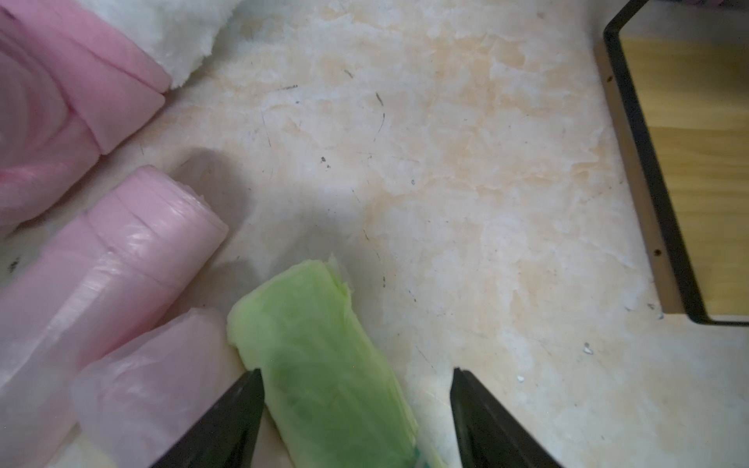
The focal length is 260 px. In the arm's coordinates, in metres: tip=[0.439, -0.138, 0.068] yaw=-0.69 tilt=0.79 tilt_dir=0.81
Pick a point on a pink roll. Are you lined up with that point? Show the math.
Pink roll: at (107, 275)
Going straight down, the gripper lands at: (354, 365)
Offset right in the picture ≈ -0.109 m
Offset up in the picture ≈ 0.038 m
Picture right, in the arm's axes = (cos(yaw), sin(yaw)) = (cos(-0.69), sin(-0.69)) = (0.771, -0.637)
Picture up, in the arm's axes = (-sin(yaw), cos(yaw)) = (0.637, 0.771)
Move = offset right · picture right + offset up · picture up = -0.109 · (0.771, -0.637) + 0.038 · (0.637, 0.771) = (-0.060, 0.099) m
New position = tip + move = (0.439, -0.138) + (-0.060, 0.099) = (0.379, -0.039) m
Length of the move = √((-0.060)² + 0.099²) = 0.116 m
Lined up (within 0.02 m)? 0.116 ≥ 0.02, so no
